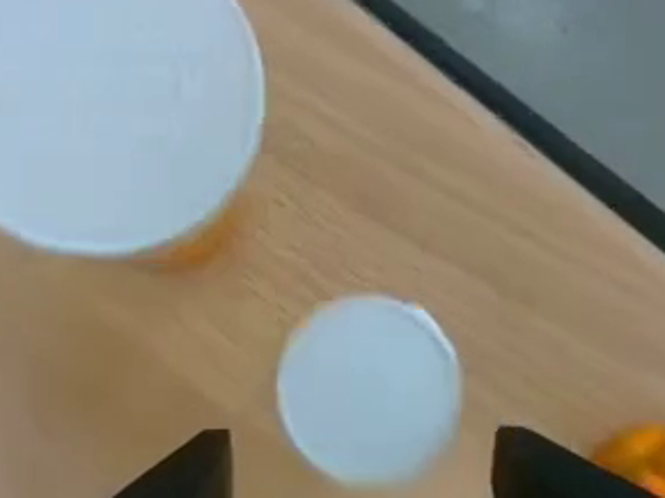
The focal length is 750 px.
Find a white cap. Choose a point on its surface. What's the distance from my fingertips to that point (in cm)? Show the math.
Where the fingertips would meet: pixel (380, 471), depth ≈ 10.9 cm
White cap: pixel (368, 368), depth ≈ 10.9 cm
Forward = object depth − fingertip depth = 10.9 − 10.9 = 0.0 cm
Right of the fingertips ≈ -0.2 cm
Down from the fingertips ≈ -1.5 cm
Total distance = √(forward² + right² + down²) = √(0.0² + (-0.2)² + (-1.5)²) = 1.5 cm
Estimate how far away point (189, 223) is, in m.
0.102
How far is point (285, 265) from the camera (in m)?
0.168
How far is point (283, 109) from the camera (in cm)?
16.8
